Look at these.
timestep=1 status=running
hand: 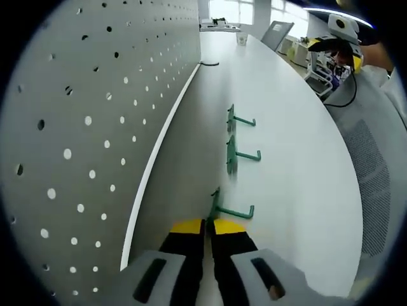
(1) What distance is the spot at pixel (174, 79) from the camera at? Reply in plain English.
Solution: Estimated at 0.190 m.
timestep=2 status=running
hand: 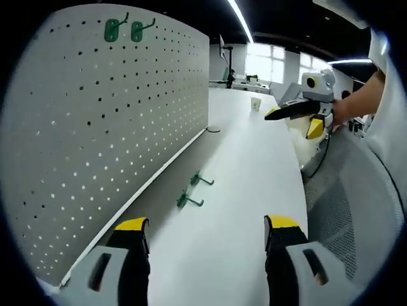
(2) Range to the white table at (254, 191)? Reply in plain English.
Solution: It's 0.271 m away.
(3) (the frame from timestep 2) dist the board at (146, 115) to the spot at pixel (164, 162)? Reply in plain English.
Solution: Somewhere around 0.133 m.
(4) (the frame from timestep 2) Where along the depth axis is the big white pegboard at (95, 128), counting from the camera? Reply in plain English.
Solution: 0.140 m, roughly.
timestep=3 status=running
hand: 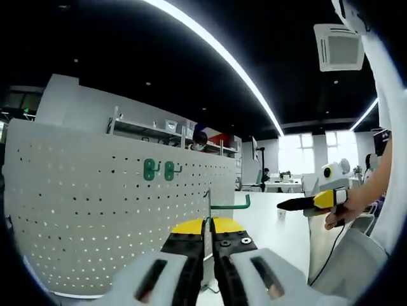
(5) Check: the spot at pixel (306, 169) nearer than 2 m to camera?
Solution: No
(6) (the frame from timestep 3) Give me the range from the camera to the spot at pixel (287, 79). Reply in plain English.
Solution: Looks like 2.157 m.
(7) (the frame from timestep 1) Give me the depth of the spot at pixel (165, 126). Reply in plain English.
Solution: Somewhere near 0.191 m.
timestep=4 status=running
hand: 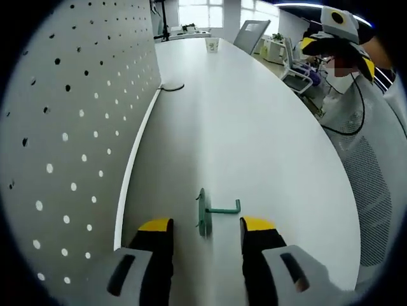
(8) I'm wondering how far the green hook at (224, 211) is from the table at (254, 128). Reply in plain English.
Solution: Approximately 0.136 m.
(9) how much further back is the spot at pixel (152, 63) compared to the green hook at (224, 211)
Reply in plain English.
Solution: Estimated 0.087 m.
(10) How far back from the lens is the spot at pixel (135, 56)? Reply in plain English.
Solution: I'd say 0.138 m.
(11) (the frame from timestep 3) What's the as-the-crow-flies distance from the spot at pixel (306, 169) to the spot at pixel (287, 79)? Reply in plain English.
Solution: Straight line: 3.880 m.
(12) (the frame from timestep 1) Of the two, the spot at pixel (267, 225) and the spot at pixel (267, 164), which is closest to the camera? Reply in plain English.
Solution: The spot at pixel (267, 225) is in front.
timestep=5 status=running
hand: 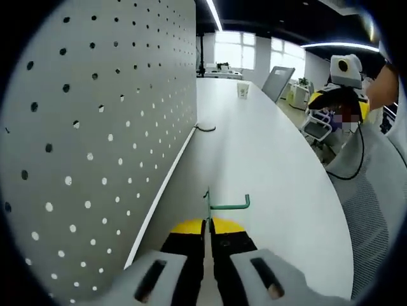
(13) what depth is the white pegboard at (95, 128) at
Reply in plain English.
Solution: Approximately 0.073 m.
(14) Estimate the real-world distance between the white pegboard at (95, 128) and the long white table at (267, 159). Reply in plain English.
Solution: Approximately 0.291 m.
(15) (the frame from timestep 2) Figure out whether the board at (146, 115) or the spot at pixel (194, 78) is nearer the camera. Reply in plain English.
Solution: Going with the board at (146, 115).
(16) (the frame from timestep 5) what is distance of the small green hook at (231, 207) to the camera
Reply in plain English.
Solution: About 0.185 m.
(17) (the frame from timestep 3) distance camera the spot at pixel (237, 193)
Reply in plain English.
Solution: About 1.868 m from the camera.
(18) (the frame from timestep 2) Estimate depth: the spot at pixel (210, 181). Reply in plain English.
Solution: Approximately 0.299 m.
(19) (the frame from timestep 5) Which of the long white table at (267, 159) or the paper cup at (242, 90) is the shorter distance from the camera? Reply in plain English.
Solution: the long white table
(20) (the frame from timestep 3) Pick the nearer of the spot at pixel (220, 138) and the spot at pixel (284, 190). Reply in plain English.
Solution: The spot at pixel (284, 190), it seems.
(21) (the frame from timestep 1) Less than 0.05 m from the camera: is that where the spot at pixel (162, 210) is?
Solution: No
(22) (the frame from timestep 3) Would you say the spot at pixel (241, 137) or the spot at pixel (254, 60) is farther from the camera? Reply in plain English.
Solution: My answer is the spot at pixel (241, 137).
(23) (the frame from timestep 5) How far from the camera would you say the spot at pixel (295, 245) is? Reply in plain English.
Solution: Approximately 0.124 m.
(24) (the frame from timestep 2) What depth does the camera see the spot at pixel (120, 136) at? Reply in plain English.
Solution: Close to 0.190 m.
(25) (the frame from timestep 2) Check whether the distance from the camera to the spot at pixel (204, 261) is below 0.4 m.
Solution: Yes
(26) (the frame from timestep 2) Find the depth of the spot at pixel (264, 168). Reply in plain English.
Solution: 0.335 m or so.
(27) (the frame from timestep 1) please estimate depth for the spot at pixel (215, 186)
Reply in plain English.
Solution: I'd estimate 0.142 m.
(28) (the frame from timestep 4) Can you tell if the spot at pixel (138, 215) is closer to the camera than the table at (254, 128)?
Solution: Yes
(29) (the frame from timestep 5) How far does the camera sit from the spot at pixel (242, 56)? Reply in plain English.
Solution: 4.111 m or so.
